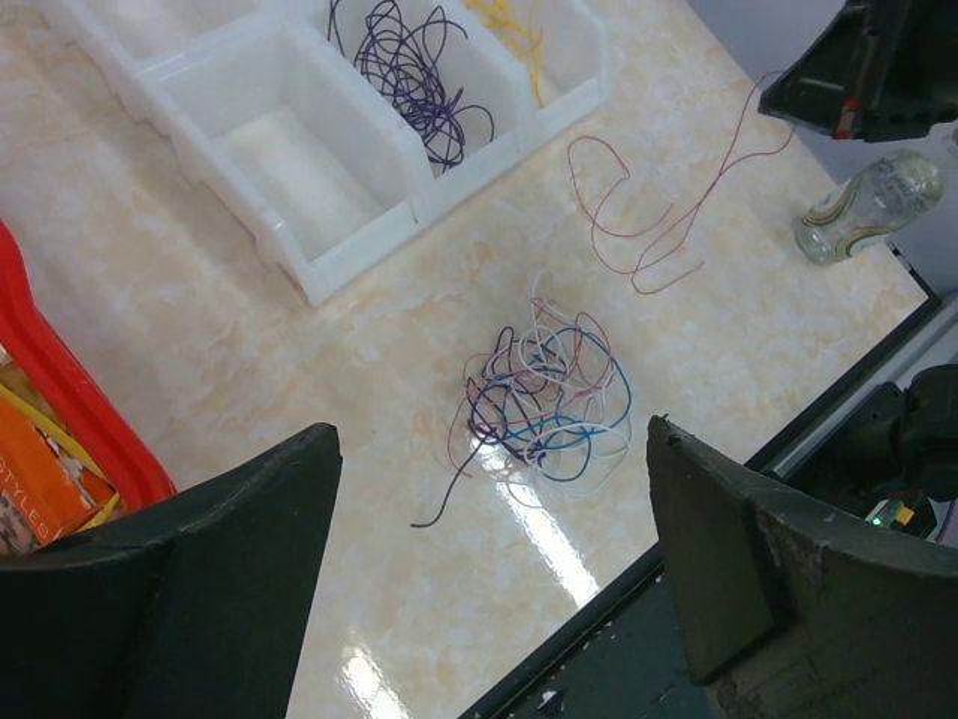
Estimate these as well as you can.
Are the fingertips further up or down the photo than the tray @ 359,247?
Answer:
down
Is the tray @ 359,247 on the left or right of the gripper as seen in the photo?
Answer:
left
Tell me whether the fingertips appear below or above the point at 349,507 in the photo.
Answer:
above
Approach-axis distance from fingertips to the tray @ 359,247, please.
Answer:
25.6 centimetres
